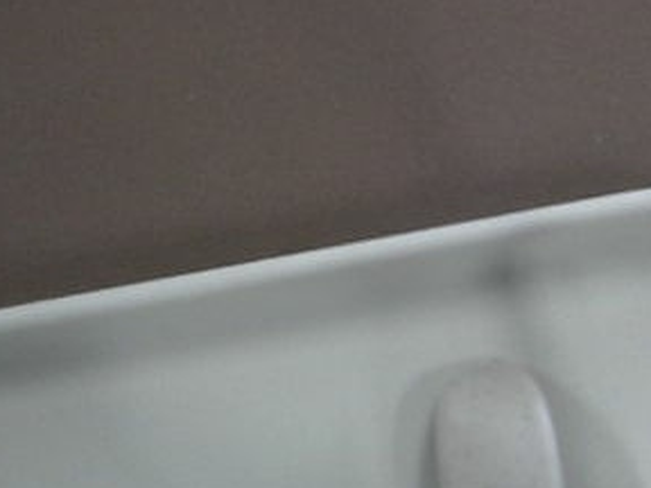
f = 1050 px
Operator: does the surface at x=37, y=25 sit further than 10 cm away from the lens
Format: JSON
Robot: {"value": true}
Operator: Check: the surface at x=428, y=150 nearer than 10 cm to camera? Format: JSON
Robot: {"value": false}
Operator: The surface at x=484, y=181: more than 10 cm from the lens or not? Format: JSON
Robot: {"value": true}
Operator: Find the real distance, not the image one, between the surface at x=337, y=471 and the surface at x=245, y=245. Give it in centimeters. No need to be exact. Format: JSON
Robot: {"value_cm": 4}
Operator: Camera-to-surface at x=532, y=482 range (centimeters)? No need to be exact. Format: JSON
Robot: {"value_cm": 16}
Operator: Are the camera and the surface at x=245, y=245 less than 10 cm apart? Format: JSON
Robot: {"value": false}
